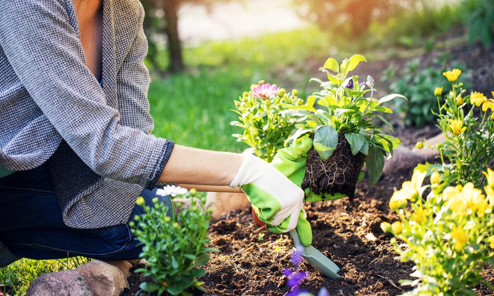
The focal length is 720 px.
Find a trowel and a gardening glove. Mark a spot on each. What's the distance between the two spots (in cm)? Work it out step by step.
Trowel: at (316, 258), depth ~ 120.4 cm
Gardening glove: at (272, 197), depth ~ 112.9 cm
Offset across the image ~ 13.2 cm
Depth offset = 120.4 - 112.9 = 7.5 cm
Distance = sqrt(offset across the image**2 + depth offset**2) = sqrt(13.2**2 + 7.5**2) = 15.2 cm
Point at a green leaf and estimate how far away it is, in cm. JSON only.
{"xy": [375, 164], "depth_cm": 123.6}
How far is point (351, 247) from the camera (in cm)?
130.5
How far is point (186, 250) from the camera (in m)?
1.052
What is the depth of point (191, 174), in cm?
110.2
